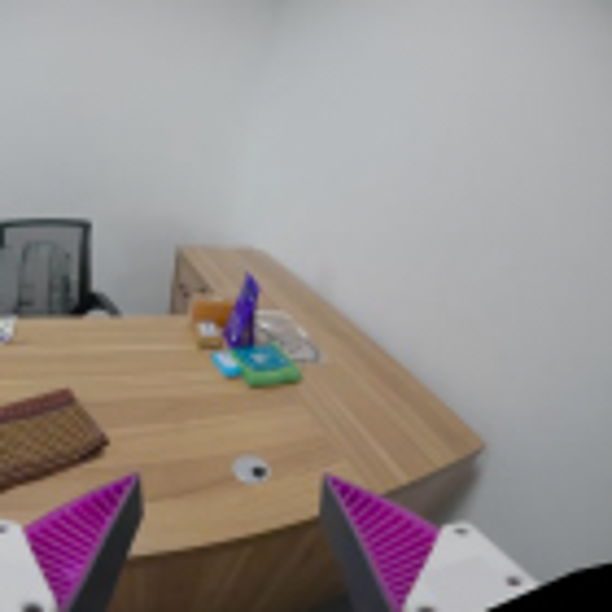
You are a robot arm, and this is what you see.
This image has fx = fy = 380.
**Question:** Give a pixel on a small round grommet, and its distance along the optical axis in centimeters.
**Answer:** 251,469, 63cm

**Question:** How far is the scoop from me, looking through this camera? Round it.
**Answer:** no scoop in view

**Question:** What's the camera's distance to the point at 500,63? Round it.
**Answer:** 86cm

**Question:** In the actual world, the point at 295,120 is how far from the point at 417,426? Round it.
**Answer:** 152cm

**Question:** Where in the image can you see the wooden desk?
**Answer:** 163,439

